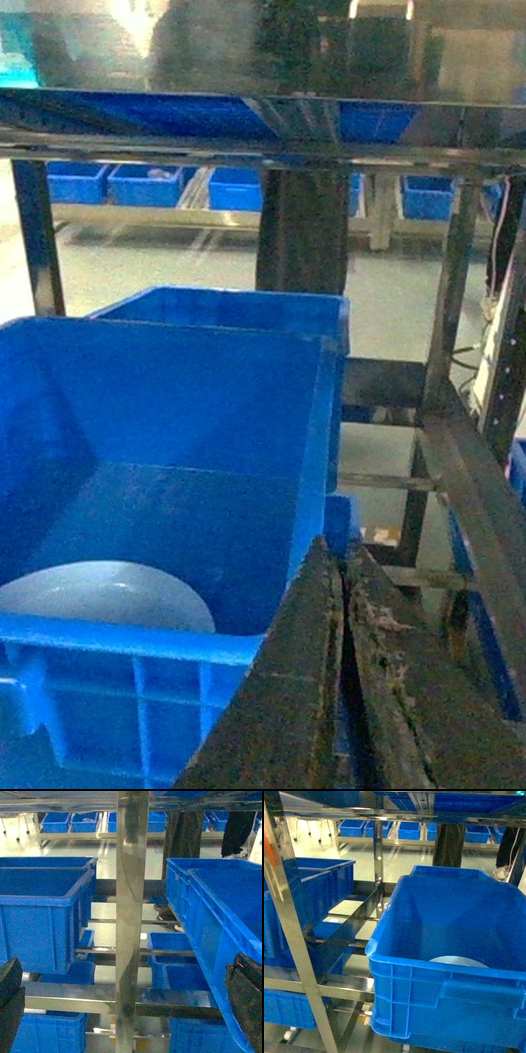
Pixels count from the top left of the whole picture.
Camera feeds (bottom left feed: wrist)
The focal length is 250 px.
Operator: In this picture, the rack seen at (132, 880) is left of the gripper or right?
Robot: Right
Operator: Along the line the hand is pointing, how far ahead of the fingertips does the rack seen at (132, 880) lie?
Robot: 238 millimetres
